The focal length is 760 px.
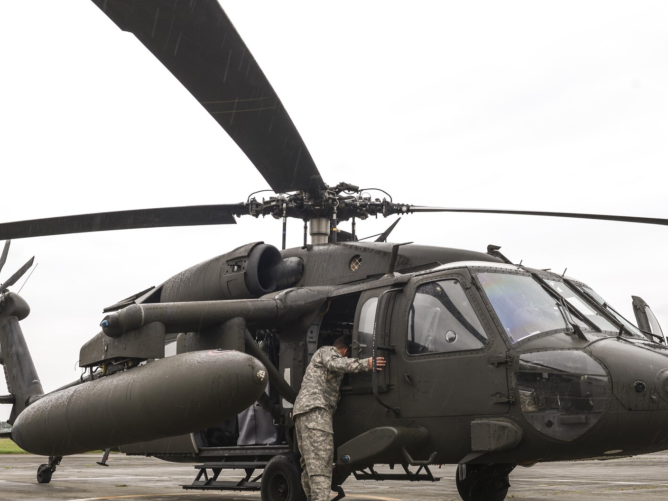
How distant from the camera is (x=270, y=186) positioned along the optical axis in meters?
8.86

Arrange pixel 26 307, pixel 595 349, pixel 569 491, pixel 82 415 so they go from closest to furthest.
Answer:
pixel 595 349
pixel 82 415
pixel 569 491
pixel 26 307

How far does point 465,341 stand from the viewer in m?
6.53

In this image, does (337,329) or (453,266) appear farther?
(337,329)

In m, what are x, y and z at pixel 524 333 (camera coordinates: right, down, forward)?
(1.59, 0.69, 6.33)

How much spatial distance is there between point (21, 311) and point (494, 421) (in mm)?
9647

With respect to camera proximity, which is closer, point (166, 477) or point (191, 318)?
point (191, 318)

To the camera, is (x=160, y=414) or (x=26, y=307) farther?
(x=26, y=307)

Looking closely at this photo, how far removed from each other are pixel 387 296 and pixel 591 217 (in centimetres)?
219

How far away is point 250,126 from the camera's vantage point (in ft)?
23.4

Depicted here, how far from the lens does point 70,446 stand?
7.24 m

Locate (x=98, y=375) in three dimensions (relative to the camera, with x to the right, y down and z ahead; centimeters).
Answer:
(-233, 124, 760)

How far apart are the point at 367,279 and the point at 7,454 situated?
27.4m

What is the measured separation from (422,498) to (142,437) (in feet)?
15.0

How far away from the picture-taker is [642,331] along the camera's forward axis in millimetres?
7191

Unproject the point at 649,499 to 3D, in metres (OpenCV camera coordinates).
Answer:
(3.88, 3.06, 9.22)

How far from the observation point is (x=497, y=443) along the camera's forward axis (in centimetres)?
607

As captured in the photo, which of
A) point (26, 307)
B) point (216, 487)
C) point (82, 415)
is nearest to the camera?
point (82, 415)

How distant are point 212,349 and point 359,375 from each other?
4.70ft

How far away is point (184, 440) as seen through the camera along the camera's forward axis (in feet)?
29.1

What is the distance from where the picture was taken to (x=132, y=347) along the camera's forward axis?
279 inches

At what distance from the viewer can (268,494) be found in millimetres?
7429

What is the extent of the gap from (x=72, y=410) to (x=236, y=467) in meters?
1.99
